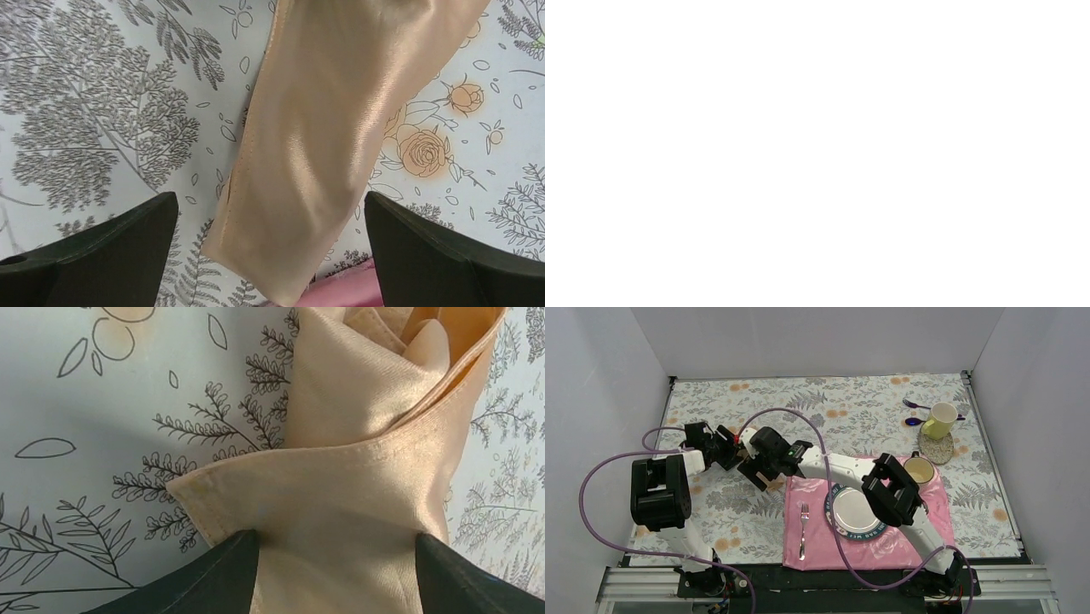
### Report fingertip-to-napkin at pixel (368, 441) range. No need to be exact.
The fingertips are 42 mm from the napkin at pixel (368, 441).

